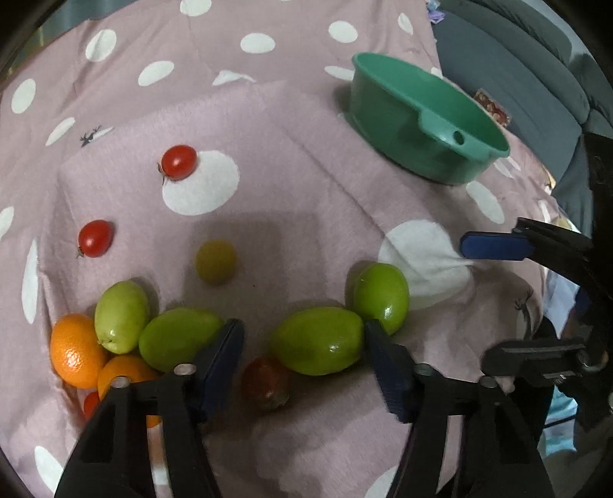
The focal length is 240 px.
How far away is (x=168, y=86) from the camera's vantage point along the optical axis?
0.773 feet

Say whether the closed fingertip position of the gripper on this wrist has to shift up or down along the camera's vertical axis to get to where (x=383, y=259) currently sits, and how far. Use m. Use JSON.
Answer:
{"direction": "up", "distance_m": 0.036}

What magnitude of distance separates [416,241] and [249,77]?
1.028ft

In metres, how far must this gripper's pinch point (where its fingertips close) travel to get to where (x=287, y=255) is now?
0.049

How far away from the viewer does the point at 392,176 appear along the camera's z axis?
0.159 meters

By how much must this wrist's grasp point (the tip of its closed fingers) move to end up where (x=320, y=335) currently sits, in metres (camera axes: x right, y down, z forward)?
(0.008, 0.000, -0.024)

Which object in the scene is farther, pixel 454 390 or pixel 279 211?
pixel 279 211

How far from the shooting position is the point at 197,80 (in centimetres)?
24.5

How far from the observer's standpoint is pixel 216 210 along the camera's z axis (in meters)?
0.165

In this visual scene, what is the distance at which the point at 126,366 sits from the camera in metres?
0.085

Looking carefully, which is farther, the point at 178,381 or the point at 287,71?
the point at 287,71

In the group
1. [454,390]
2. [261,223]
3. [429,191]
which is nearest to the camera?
[454,390]

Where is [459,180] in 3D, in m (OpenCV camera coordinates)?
(0.162, -0.084, 0.196)

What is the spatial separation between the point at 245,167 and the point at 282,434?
189 millimetres

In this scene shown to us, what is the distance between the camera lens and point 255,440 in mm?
81

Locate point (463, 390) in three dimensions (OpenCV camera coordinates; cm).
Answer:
(5.6, 4.6, 6.0)

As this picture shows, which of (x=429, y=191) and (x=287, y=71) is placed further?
(x=287, y=71)

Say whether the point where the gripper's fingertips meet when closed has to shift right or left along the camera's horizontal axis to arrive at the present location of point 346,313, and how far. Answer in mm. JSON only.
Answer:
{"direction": "right", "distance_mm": 21}

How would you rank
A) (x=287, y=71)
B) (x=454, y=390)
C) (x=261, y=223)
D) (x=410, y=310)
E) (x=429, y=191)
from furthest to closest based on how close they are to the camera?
1. (x=287, y=71)
2. (x=429, y=191)
3. (x=261, y=223)
4. (x=410, y=310)
5. (x=454, y=390)

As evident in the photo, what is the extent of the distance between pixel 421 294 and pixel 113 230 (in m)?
0.237

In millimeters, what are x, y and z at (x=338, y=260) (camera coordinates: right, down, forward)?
(23, -1, 159)

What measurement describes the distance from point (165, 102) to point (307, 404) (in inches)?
13.84

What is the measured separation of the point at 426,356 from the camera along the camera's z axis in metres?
0.111

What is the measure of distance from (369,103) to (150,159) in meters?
0.211

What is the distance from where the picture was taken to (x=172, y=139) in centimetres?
17.9

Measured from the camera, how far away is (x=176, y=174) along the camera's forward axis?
161mm

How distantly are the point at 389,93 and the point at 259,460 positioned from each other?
0.829ft
